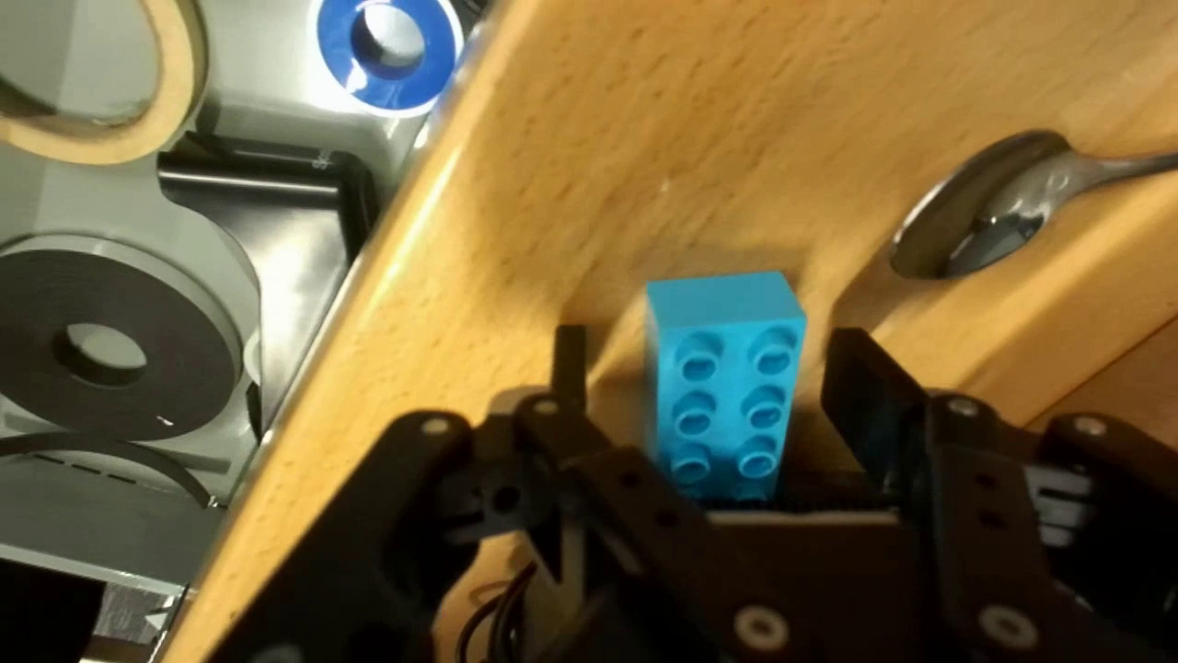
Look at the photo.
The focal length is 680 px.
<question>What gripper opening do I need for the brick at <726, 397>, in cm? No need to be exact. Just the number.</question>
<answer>3</answer>
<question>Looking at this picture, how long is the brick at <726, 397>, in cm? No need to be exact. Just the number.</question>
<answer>6</answer>
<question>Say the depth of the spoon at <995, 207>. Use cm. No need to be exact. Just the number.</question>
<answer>14</answer>
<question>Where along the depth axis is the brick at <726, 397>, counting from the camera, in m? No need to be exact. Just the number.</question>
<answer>0.15</answer>
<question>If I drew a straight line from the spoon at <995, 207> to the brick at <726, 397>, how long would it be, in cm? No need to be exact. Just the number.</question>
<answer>7</answer>
